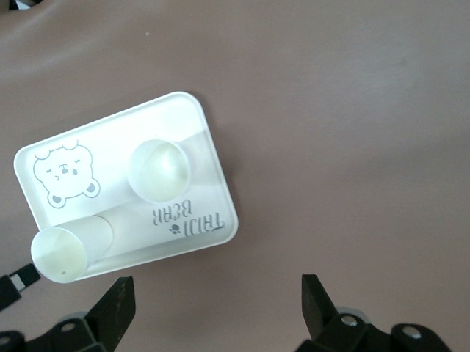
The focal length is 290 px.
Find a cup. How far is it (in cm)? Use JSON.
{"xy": [66, 248], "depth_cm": 35.3}
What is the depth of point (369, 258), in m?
0.394
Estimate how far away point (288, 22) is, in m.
0.361
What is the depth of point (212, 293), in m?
0.432
